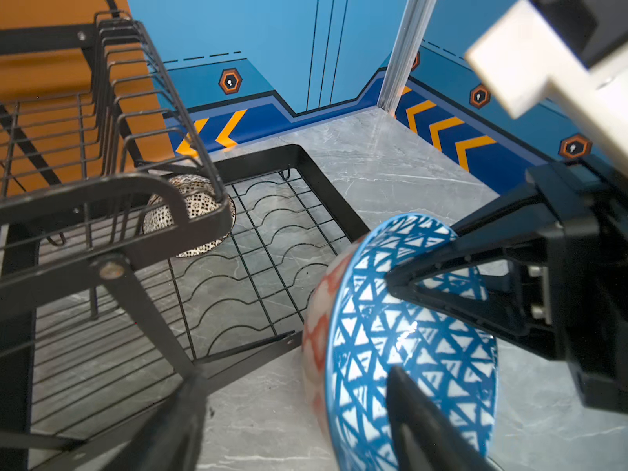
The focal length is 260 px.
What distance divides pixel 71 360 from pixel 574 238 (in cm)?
43.3

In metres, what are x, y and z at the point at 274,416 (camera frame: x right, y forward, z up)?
(-0.044, 0.288, -0.183)

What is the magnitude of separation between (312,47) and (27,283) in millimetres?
600

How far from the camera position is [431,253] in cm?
15.2

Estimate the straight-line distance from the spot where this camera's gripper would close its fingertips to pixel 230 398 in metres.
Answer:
0.245

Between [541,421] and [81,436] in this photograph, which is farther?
[541,421]

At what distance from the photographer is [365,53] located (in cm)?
63.2

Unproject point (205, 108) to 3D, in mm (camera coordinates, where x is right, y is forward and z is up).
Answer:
(-211, 492, 228)

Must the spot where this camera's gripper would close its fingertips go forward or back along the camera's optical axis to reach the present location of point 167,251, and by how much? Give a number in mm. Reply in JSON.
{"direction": "forward", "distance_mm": 18}

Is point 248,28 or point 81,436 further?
point 248,28

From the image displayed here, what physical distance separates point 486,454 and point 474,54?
207 millimetres

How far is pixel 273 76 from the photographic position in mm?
534

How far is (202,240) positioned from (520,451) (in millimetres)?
398

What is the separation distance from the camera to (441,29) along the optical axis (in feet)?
1.991

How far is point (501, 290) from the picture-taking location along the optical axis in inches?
6.22

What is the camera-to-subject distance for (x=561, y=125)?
510mm

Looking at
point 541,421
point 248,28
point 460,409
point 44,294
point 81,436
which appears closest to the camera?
point 44,294

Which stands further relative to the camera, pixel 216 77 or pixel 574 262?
pixel 216 77

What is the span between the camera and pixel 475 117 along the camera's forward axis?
0.619m

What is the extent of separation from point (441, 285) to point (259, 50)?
19.86 inches

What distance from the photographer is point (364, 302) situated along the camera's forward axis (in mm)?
180

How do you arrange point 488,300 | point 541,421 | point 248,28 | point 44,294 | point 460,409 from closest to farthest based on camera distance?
point 44,294 < point 488,300 < point 460,409 < point 541,421 < point 248,28

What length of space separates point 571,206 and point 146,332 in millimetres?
213

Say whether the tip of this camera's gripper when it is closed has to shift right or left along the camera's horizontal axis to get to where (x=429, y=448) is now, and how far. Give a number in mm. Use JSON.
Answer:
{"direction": "right", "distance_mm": 37}

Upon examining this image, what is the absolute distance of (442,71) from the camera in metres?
0.638

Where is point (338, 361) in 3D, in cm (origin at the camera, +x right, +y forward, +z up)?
(1.5, 17.1, -7.5)

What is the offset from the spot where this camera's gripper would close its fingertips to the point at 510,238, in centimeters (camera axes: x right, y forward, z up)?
(9.2, 2.5, 4.8)
